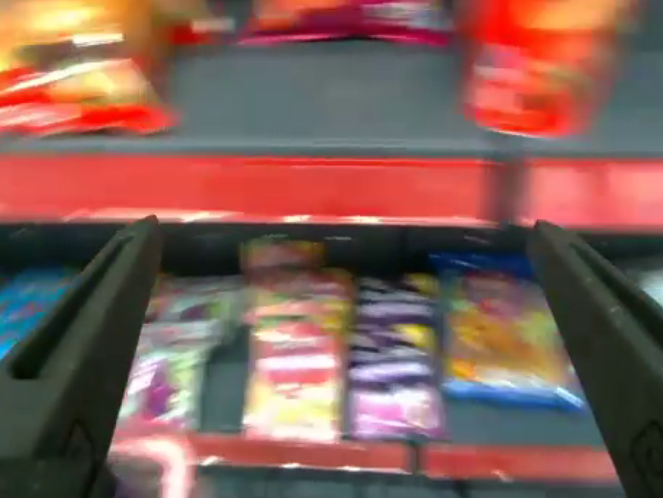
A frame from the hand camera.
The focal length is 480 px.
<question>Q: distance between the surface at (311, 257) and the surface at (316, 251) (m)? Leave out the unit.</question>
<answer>0.013</answer>
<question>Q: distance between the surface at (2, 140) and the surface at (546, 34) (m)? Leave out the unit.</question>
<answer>0.325</answer>
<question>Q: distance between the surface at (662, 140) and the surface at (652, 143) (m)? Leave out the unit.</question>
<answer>0.008</answer>
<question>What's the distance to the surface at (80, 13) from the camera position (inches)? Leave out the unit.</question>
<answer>11.4</answer>
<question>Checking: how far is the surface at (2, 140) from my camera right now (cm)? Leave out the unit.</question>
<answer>28.8</answer>
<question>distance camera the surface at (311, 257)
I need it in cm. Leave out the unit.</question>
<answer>76.0</answer>
